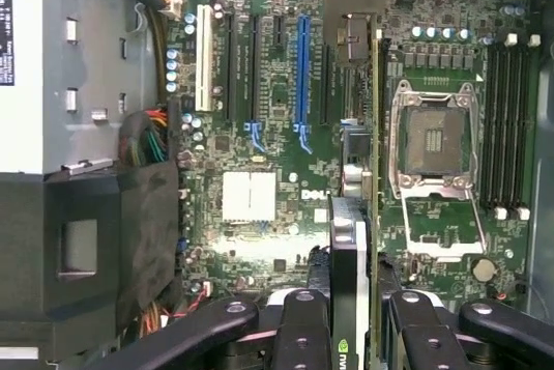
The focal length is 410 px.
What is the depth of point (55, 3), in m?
0.21
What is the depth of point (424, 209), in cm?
36.0
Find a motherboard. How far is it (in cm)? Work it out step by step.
Location: (277, 117)
Edges: (182, 129), (532, 138)
Apparent span = √((532 - 182)² + (138 - 129)²) = 350 px
Actual span ≈ 30.3 cm
Depth = focal length × actual span / apparent span = 410 × 30.3 / 350 = 35.5 cm
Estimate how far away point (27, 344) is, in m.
0.22
